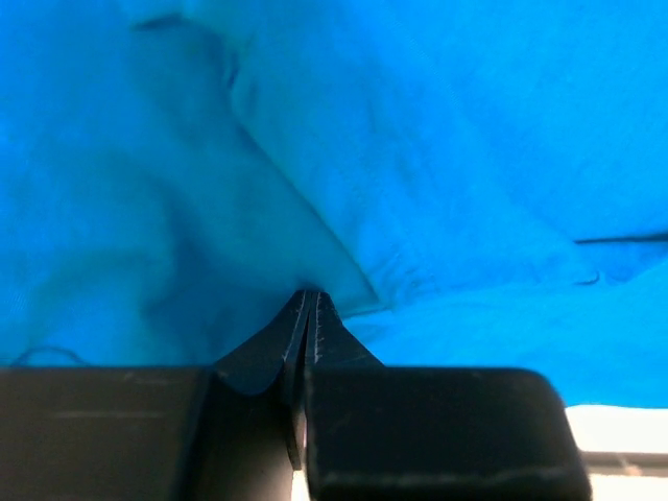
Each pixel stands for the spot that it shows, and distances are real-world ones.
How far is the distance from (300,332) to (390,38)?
0.07 meters

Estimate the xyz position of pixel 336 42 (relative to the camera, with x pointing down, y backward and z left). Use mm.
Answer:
(-51, -97, -3)

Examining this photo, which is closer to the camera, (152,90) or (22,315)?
(152,90)

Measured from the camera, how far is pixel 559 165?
12.8cm

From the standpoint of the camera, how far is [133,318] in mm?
149

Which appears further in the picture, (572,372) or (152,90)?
(572,372)

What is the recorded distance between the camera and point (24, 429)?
1.23 inches

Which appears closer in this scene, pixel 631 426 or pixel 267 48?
pixel 267 48

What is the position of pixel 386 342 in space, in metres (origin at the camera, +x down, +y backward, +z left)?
(0.037, -0.173, -0.026)

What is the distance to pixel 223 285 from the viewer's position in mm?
145

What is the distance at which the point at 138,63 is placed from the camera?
97 mm

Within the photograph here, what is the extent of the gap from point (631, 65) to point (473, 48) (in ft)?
0.15

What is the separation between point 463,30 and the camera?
0.10m

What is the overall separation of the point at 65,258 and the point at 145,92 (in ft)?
0.21

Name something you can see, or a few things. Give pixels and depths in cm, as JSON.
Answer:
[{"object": "blue cloth", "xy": [437, 157], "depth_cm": 12.0}]

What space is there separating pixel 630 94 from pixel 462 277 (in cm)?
7.2

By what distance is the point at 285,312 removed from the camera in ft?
0.39

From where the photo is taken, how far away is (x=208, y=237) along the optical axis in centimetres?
13.1
